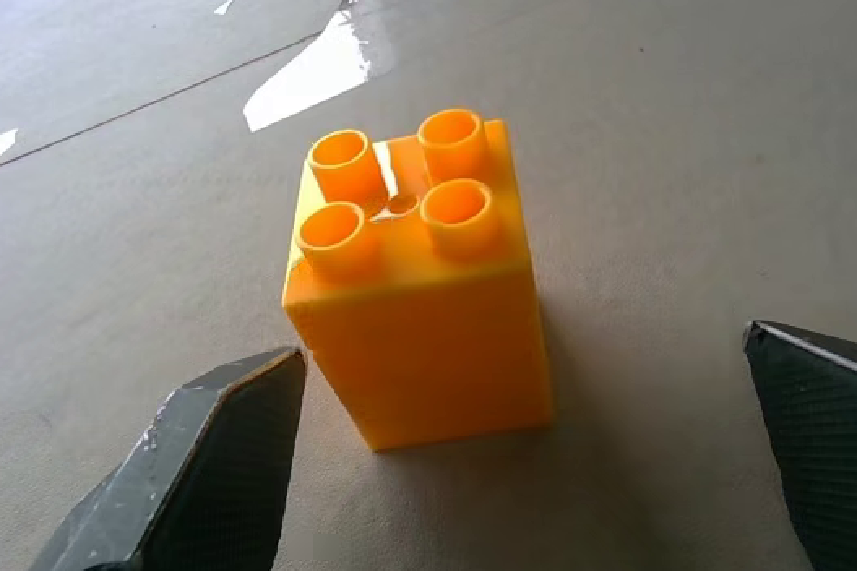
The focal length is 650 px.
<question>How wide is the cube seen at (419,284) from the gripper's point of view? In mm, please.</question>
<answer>About 31 millimeters</answer>
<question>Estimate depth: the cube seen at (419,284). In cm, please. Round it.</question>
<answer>About 8 centimeters</answer>
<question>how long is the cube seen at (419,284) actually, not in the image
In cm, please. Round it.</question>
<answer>About 5 centimeters</answer>
